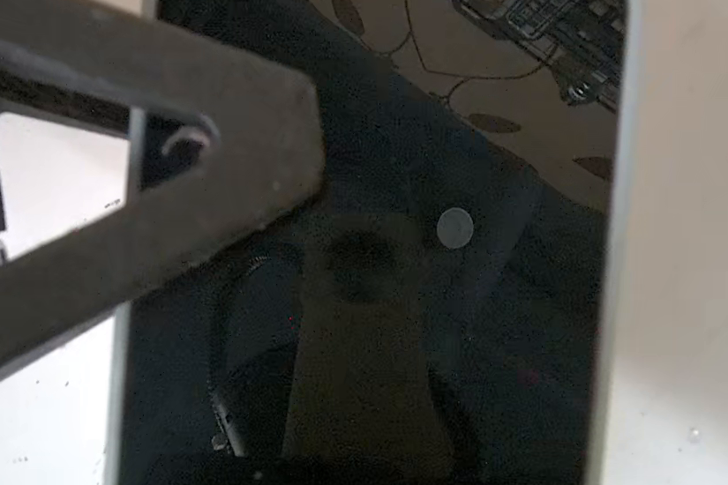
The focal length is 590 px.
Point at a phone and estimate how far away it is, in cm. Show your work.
Pixel: (361, 404)
Opposite edges: (119, 344), (602, 387)
Span in the image = √((602 − 119)² + (387 − 344)²) = 485 px
True span ≈ 7.3 cm
Depth = focal length × true span ÷ span in the image = 590 × 7.3 ÷ 485 = 8.9 cm
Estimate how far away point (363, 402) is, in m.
0.09
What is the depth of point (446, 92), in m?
0.09
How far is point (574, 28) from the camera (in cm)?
8.6
